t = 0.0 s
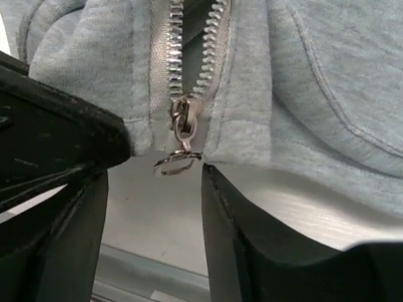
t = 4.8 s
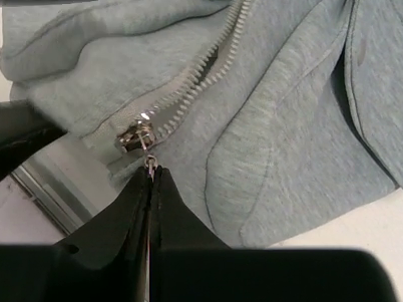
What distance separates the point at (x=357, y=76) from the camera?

30.0 cm.

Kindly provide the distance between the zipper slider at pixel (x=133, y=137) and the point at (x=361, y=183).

23.5 cm.

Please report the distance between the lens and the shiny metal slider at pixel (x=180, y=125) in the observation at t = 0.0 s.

12.8 cm.

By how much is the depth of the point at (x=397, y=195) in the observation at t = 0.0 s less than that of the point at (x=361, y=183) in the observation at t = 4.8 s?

9.6 cm.

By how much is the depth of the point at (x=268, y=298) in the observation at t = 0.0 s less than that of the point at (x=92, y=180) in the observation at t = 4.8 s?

32.5 cm.

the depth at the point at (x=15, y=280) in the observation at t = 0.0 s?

6.2 cm.

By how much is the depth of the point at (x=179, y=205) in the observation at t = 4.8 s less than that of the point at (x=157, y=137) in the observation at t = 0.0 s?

2.3 cm.

